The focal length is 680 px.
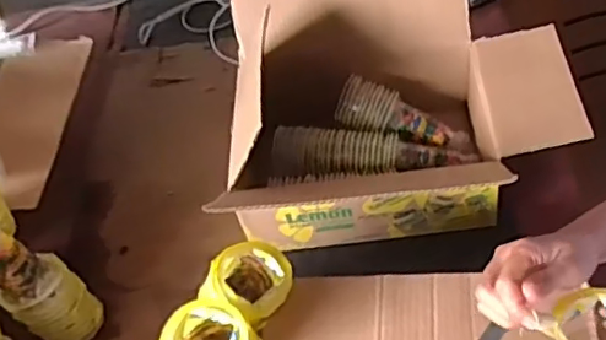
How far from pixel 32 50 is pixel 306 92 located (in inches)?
16.07

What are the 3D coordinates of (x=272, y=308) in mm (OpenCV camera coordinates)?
(-29, 140, 699)

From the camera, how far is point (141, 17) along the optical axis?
4.431 feet

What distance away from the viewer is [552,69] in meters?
0.86

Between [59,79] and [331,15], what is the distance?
0.40 metres

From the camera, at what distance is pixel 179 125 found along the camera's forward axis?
1.14m

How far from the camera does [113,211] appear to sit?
3.397ft

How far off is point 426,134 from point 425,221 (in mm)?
137

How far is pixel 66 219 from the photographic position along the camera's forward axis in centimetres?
103.7

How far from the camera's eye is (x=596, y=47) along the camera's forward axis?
4.762 feet

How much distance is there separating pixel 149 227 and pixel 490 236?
0.48 metres

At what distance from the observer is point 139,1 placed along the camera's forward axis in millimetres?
1401

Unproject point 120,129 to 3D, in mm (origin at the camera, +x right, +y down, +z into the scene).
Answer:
(-282, -62, 1162)

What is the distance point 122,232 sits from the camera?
1010 mm

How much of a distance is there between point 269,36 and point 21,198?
0.38 m

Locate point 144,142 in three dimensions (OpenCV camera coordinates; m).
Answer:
(-0.239, -0.040, 1.123)

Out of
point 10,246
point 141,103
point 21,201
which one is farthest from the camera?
point 141,103

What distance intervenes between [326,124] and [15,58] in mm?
458

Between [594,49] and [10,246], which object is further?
[594,49]

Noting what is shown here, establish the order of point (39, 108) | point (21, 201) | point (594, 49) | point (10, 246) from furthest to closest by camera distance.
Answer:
1. point (594, 49)
2. point (39, 108)
3. point (21, 201)
4. point (10, 246)

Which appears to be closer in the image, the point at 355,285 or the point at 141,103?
the point at 355,285

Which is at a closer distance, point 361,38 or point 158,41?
point 361,38

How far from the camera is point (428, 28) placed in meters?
0.97
